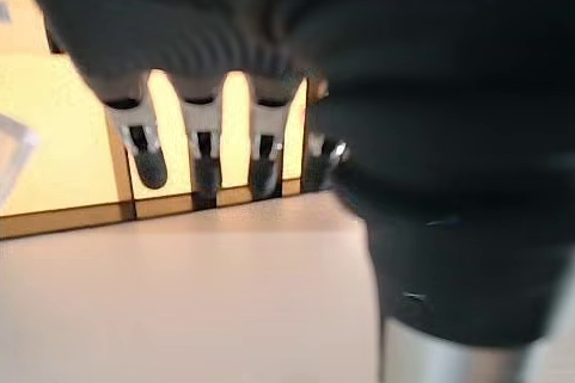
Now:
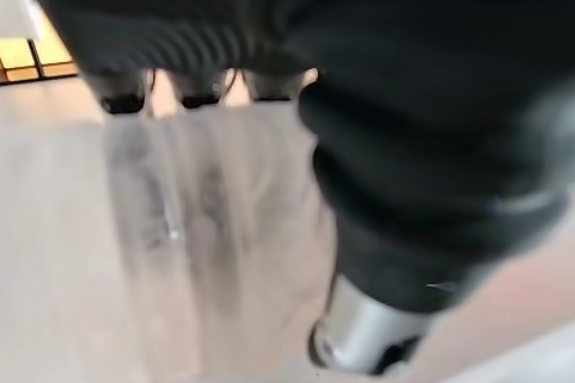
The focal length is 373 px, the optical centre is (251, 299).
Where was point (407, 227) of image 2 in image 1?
on the gripper
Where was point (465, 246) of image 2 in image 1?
on the gripper
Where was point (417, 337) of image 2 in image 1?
on the gripper
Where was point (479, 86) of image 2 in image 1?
on the gripper
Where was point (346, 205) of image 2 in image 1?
on the gripper
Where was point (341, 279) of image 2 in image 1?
on the gripper
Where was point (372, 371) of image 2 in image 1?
on the gripper
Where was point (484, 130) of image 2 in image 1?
on the gripper
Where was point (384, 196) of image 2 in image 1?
on the gripper
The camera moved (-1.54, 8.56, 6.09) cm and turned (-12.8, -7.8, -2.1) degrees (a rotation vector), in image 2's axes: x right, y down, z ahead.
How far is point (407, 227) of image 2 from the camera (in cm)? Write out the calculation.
Match in image 1: it moves with the camera, so can't triangulate
Estimated depth ≈ 6.2 cm
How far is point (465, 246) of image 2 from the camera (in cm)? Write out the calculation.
Match in image 1: it moves with the camera, so can't triangulate
Estimated depth ≈ 6.0 cm
